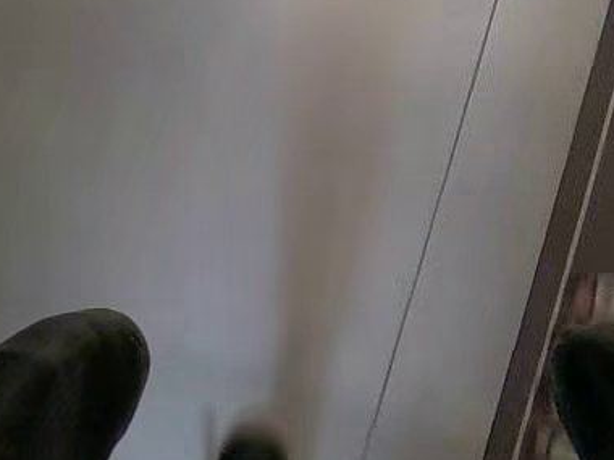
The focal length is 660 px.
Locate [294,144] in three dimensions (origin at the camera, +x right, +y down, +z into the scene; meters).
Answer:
(-0.012, -0.082, 0.639)

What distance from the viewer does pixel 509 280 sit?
641 mm

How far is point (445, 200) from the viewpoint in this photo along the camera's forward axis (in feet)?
2.110

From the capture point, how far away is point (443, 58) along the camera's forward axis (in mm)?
651

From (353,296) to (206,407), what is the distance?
179 mm

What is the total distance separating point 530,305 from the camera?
64.0 cm

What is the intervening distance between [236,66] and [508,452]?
1.499 feet

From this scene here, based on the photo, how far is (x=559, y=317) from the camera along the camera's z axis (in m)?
0.637

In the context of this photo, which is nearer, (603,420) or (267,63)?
(603,420)

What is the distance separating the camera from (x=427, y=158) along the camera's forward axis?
64.4 cm

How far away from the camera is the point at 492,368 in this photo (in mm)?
632

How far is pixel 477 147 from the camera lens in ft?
2.130

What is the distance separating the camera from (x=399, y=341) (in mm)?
630

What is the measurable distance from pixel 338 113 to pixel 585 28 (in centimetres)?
26.2

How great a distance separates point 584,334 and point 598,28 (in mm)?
651

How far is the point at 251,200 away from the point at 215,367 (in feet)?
0.540

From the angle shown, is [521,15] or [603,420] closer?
[603,420]

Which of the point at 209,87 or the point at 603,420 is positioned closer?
the point at 603,420

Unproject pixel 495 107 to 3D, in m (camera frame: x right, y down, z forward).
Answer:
(0.184, -0.120, 0.654)

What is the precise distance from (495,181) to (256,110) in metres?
0.243

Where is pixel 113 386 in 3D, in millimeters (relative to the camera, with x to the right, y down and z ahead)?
(-27, 22, 91)
